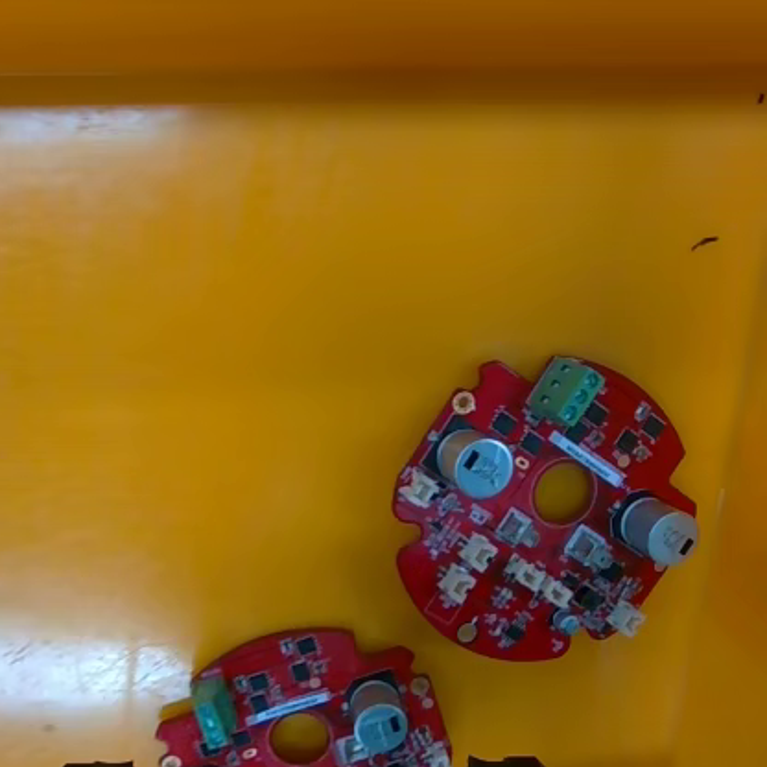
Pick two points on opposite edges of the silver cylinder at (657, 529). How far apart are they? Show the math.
Real size ≈ 1.6 cm
Edges: (645, 555), (670, 505)
Size in pixels = √((670 − 645)² + (555 − 505)²) = 56 px
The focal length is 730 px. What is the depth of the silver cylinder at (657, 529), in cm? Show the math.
Distance from the camera = focal length × real size / size in pixels = 730 × 1.6 / 56 = 20.9 cm
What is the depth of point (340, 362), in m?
0.199
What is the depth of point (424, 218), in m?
0.187
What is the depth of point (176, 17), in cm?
12.9
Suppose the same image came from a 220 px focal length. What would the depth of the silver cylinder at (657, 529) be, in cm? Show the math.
Distance from the camera = focal length × real size / size in pixels = 220 × 1.6 / 56 = 6.3 cm
